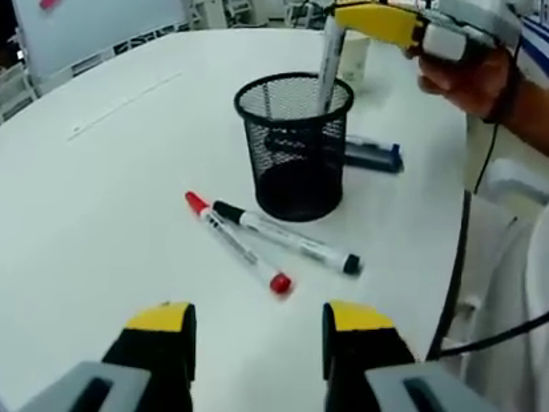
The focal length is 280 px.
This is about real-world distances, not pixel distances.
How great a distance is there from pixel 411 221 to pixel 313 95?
0.140 metres

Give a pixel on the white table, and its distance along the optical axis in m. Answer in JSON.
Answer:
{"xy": [89, 205], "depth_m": 0.276}

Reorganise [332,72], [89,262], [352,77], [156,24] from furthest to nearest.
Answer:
[156,24]
[352,77]
[89,262]
[332,72]

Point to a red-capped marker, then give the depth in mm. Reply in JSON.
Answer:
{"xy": [238, 242], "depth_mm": 214}

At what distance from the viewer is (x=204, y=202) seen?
249 millimetres

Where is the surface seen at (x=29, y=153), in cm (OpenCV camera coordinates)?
(-49.6, -8.7, 39.9)

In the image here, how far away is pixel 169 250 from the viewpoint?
0.747 ft

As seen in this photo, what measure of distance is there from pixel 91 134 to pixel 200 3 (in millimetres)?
3997

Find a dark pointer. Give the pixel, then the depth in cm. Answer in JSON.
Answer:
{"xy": [372, 156], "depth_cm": 27.2}

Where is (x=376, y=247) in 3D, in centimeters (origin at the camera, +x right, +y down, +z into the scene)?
(8.1, 3.5, 21.1)

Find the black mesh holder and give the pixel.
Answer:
[293,146]

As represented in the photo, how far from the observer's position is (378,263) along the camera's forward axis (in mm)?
201

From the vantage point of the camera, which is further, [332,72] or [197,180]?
[197,180]

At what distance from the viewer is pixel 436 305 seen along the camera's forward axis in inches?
6.62

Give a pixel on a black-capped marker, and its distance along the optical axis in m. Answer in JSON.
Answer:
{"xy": [287, 238], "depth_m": 0.215}

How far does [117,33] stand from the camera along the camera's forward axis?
3.293 feet

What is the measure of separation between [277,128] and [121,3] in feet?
4.580

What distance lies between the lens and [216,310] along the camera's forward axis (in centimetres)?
18.8

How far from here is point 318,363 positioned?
156 mm

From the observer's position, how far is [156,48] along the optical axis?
0.856 m

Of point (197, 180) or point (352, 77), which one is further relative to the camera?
point (352, 77)

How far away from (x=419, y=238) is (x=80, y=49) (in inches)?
55.64

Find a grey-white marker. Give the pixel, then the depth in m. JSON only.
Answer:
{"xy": [330, 64], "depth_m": 0.180}
